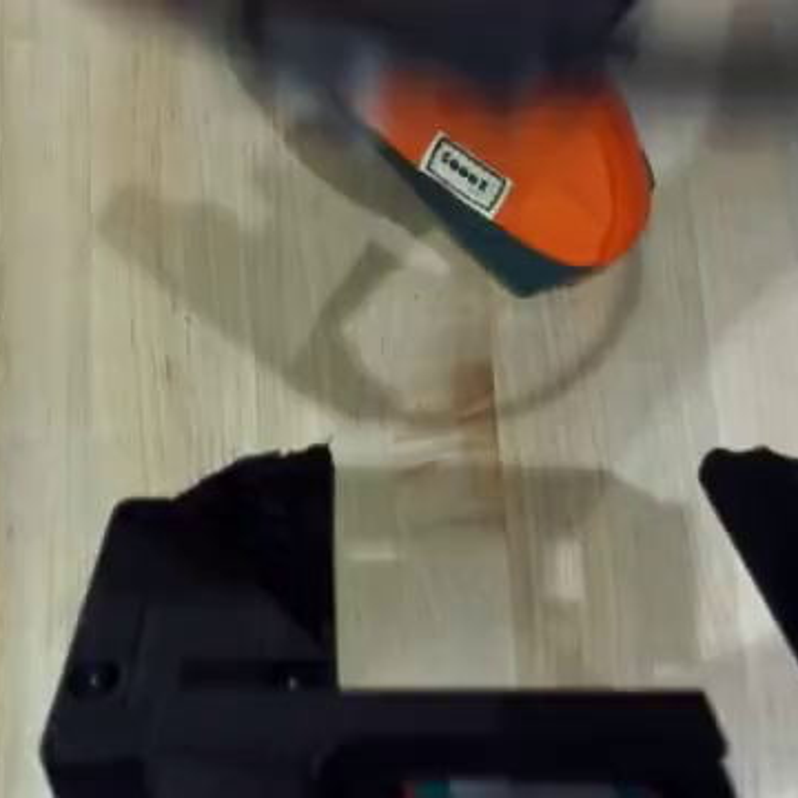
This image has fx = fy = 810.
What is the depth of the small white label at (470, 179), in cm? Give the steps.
True span ≈ 3.6 cm
Edge pixels: (429, 150), (501, 201)
Span in the image = sqrt((501 - 429)^2 + (201 - 150)^2) = 88 px
Depth = focal length * true span / span in the image = 810 * 3.6 / 88 = 33.1 cm
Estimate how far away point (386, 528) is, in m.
0.35
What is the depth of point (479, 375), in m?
0.35
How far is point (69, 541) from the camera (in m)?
0.36
